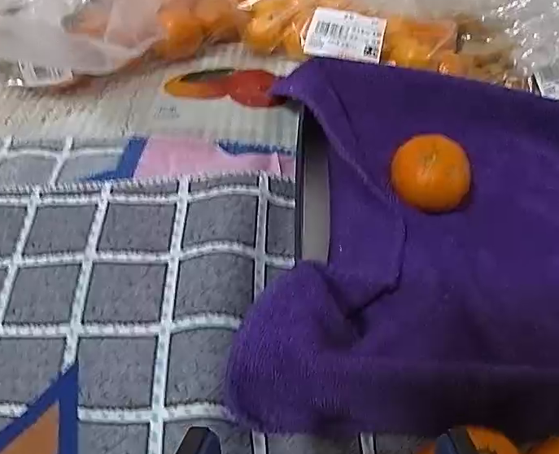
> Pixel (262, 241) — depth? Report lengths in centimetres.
23.4 cm or so.
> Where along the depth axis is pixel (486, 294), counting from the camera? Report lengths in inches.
8.6 in or so.
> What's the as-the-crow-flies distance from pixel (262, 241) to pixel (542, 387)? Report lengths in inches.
Around 5.5 in.
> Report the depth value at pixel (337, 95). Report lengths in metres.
0.290 m from the camera.
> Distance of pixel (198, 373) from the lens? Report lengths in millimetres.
Its depth is about 184 mm.
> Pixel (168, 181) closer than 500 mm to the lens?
yes
